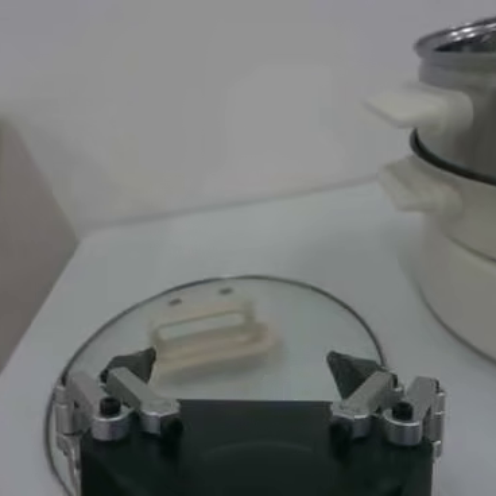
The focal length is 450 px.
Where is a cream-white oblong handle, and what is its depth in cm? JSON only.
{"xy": [418, 192], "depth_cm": 32.1}
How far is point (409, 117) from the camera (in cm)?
28.1
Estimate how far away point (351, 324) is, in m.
0.407
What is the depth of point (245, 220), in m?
0.635
